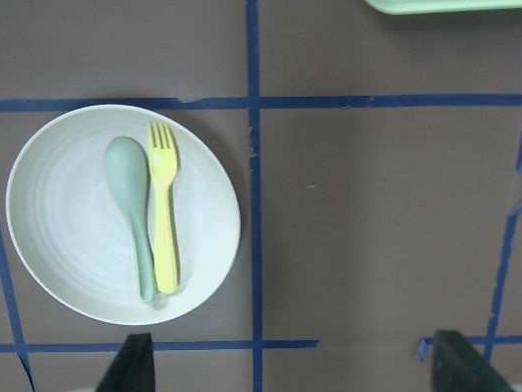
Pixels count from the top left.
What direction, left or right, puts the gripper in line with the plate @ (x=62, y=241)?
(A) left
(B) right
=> A
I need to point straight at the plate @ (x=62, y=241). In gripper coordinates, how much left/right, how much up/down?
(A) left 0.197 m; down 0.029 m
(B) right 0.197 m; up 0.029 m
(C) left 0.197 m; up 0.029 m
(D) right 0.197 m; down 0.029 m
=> A
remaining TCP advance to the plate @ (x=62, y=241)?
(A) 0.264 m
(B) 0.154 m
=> A
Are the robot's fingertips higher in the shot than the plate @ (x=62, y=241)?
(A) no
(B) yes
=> A
